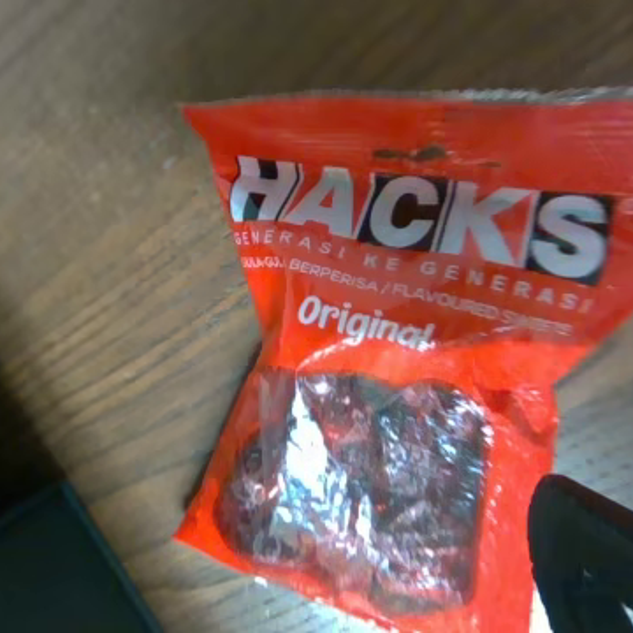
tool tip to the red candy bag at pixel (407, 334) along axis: 4.9 centimeters.
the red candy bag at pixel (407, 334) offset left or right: 3.8 centimeters right.
